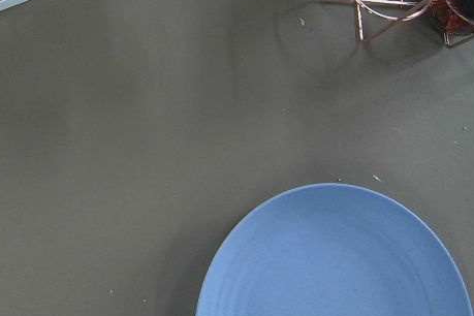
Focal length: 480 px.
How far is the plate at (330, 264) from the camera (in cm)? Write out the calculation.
True span ≈ 19.8 cm
Edges: (211, 265), (455, 265)
Apparent span = 455 − 211 = 244 px
Depth = focal length × true span / apparent span = 480 × 19.8 / 244 = 39.0 cm
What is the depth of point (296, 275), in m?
0.395
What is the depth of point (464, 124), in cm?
45.1
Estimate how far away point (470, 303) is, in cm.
41.3
